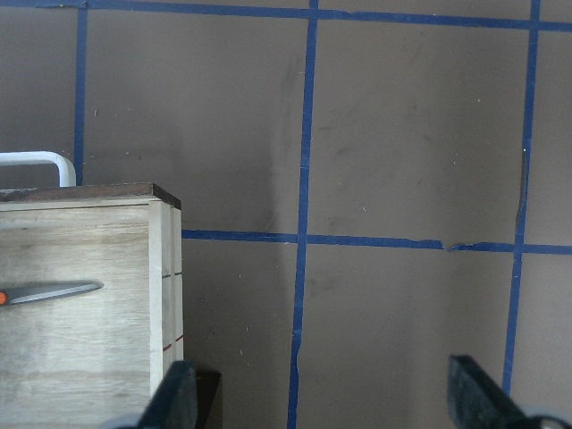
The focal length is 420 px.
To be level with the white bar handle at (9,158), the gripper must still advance seven inches.
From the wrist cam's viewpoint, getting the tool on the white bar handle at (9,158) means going up.
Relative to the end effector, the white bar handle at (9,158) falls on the left.
